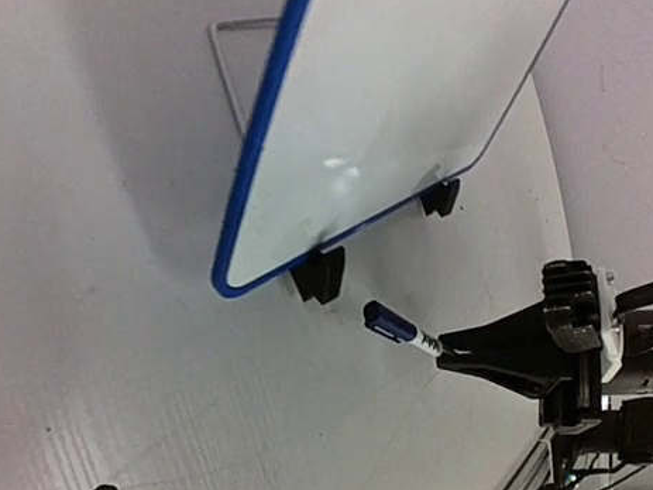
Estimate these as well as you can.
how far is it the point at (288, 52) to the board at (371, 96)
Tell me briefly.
Looks like 6.3 cm.

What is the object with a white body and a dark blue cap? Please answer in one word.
Marker

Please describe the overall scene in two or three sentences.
A black robotic gripper holds a marker with a dark blue cap above a pale, light-coloured surface. Nearby, a whiteboard with a blue edge rests on black supports, and a thin wire frame is visible behind it.

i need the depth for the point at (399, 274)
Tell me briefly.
The depth is 34.4 cm.

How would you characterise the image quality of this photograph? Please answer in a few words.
Slightly soft and grainy.

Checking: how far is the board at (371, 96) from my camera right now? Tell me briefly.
Close to 18.8 cm.

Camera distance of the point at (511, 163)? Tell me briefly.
Maybe 54.9 cm.

